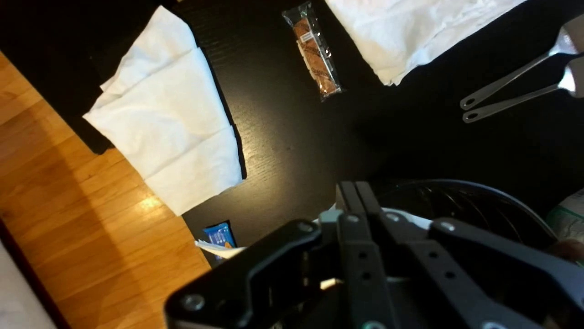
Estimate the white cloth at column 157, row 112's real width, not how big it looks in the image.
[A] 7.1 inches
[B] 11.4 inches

B

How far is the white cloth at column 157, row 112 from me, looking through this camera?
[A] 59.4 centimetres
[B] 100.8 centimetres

A

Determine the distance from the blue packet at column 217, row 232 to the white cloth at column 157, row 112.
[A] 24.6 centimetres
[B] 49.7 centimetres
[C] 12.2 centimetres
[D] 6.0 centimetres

A

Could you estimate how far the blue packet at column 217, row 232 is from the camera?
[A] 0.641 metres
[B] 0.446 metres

A

